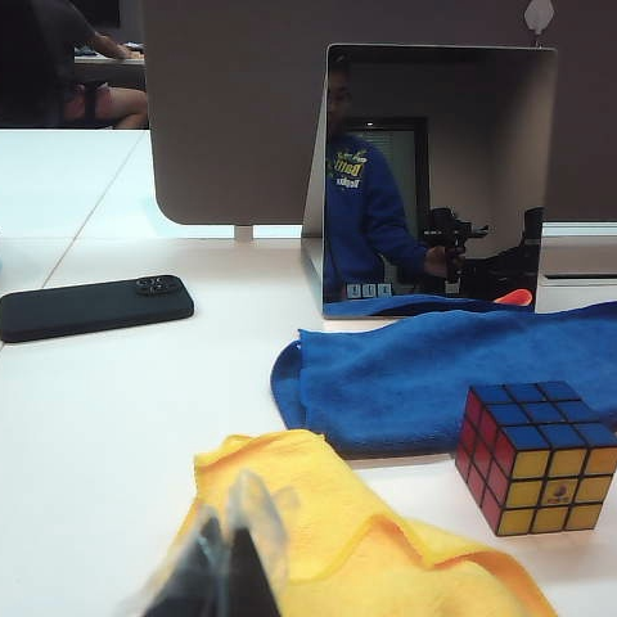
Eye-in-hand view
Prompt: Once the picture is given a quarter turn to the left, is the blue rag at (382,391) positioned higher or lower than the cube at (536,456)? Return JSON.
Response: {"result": "lower"}

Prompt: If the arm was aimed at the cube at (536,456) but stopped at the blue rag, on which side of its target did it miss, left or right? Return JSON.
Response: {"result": "left"}

